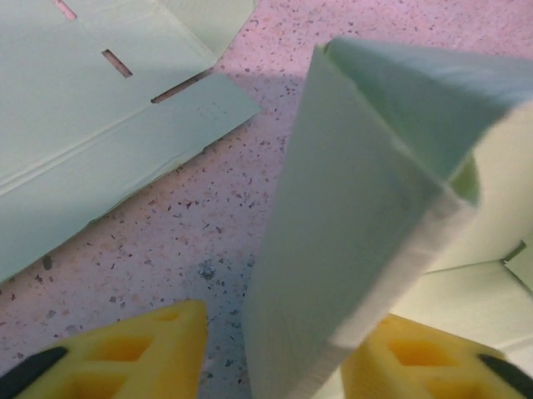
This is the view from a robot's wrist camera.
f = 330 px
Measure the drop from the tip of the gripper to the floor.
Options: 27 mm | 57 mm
57 mm
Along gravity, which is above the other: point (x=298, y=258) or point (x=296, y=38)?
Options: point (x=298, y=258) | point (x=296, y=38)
point (x=298, y=258)
